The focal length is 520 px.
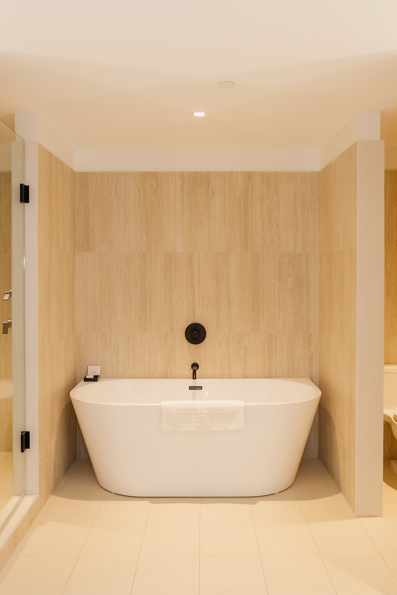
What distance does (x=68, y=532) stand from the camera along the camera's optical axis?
2928mm

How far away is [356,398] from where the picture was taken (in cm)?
319

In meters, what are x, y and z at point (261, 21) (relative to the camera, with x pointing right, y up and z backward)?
(0.25, 1.09, -2.05)

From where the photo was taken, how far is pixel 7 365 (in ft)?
9.49

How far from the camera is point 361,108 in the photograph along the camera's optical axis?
3.16 metres

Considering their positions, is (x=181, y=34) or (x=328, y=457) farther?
(x=328, y=457)

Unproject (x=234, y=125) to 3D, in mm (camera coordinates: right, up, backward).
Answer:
(245, 1155, -3483)

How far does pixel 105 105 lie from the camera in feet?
9.99

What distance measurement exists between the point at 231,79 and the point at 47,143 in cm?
139

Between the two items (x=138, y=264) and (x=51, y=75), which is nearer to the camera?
(x=51, y=75)

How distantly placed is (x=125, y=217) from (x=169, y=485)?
6.79 feet

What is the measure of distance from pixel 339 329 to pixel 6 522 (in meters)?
2.38

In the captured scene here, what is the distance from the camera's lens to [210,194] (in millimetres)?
4154

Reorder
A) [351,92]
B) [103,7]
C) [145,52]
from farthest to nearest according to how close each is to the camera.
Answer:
1. [351,92]
2. [145,52]
3. [103,7]

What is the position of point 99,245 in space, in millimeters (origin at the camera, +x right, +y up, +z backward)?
(-798, 420, -4166)

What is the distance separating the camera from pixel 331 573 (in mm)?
2526

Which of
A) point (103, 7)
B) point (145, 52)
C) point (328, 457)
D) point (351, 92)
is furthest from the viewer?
point (328, 457)

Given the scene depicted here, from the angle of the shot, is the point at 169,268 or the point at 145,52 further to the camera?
the point at 169,268

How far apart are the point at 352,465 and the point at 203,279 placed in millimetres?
1790

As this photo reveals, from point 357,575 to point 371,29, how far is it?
8.16 ft

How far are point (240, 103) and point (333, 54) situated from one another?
0.76 meters

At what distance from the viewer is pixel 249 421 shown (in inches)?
128

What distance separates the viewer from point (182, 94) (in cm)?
287
